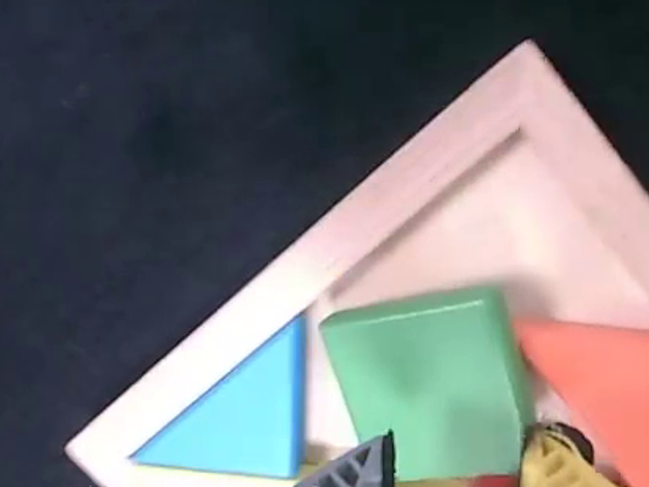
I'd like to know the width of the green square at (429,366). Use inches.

The green square at (429,366) is roughly 1.3 inches across.

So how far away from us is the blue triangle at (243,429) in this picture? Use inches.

Judging by eye, the blue triangle at (243,429) is 5.5 inches from the camera.

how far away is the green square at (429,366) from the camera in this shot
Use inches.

Seen from the camera, the green square at (429,366) lies at a depth of 5.2 inches.

